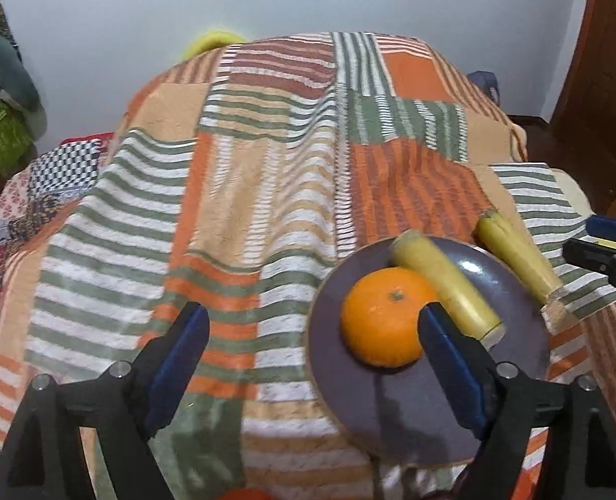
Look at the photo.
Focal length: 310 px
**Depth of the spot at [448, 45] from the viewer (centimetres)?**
~116.8 cm

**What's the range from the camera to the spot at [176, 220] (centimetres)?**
~29.6 cm

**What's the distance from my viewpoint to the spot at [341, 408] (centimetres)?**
~17.8 cm

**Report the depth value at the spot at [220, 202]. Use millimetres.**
~288 mm

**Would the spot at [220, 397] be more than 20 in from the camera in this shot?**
no

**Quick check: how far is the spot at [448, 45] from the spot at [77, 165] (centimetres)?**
~160.4 cm

